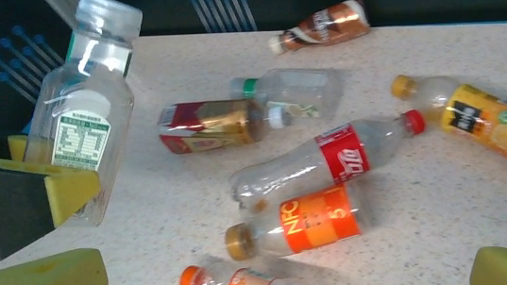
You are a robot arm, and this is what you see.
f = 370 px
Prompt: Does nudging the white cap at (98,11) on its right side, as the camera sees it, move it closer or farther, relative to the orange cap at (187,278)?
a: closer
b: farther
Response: b: farther

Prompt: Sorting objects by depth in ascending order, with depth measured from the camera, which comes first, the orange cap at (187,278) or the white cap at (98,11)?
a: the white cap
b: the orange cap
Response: a: the white cap

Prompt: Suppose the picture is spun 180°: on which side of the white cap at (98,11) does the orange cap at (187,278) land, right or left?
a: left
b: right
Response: a: left

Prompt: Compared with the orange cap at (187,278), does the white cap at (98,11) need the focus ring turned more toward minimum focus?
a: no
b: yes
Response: b: yes

